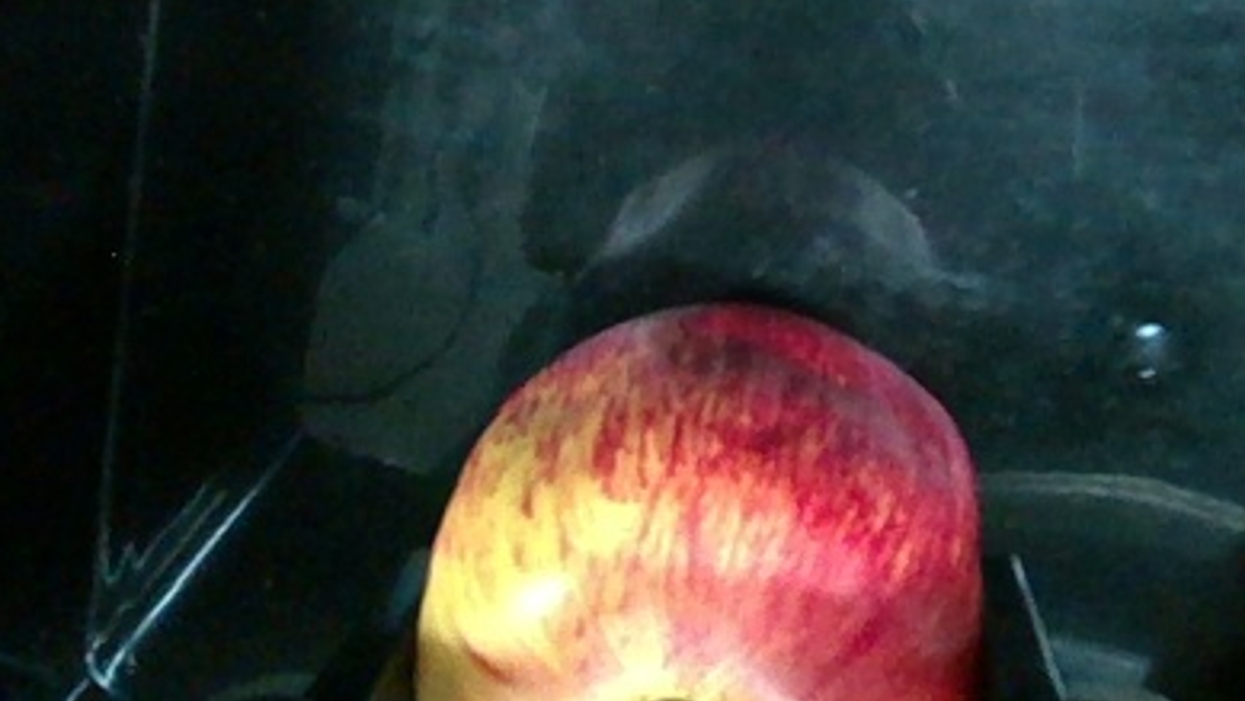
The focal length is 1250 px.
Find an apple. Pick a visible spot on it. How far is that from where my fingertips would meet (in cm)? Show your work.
Where the fingertips would meet: at (710, 652), depth ≈ 16.4 cm
Apple: at (696, 648), depth ≈ 12.3 cm
Forward = object depth - fingertip depth = 12.3 - 16.4 = -4.1 cm
Right of the fingertips ≈ 0.1 cm
Down from the fingertips ≈ -1.6 cm
Straight-line distance = √(forward² + right² + down²) = √((-4.1)² + 0.1² + (-1.6)²) = 4.4 cm
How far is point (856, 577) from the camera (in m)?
0.127
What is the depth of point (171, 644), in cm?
20.6
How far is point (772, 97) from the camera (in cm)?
17.2
